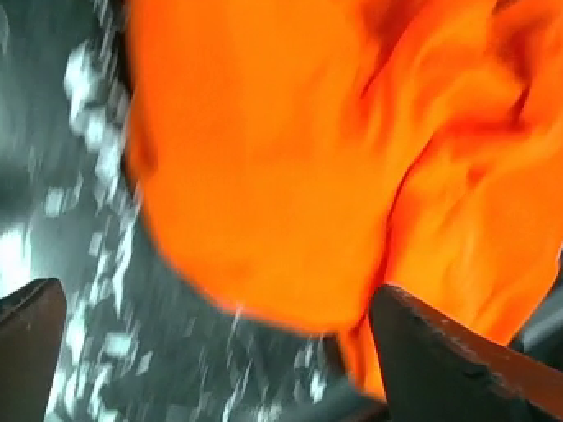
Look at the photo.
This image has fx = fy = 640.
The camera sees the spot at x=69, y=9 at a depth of twenty-four centimetres.
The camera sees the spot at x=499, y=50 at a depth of thirty-five centimetres.
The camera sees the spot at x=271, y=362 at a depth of thirty-three centimetres.
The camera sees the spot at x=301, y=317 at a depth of thirty-two centimetres.
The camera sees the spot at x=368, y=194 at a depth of thirty-two centimetres.
